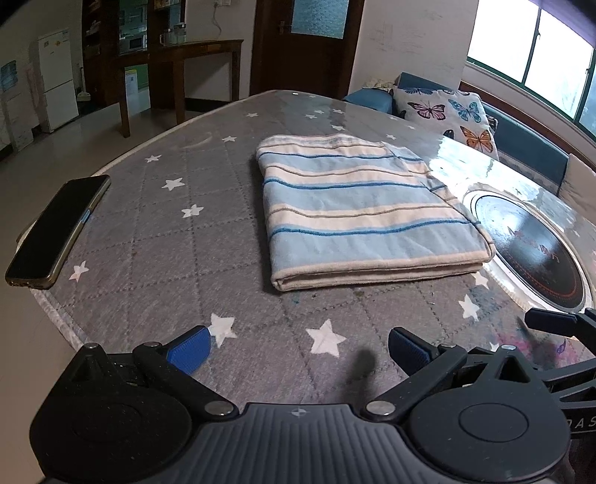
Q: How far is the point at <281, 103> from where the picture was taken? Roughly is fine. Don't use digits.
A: Fifty-three centimetres.
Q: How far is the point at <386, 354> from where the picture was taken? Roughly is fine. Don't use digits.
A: Seventeen centimetres.
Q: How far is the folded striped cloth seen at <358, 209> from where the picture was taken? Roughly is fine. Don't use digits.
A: Twenty-four centimetres.
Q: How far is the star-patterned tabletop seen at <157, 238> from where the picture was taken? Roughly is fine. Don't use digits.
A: Twenty-two centimetres.
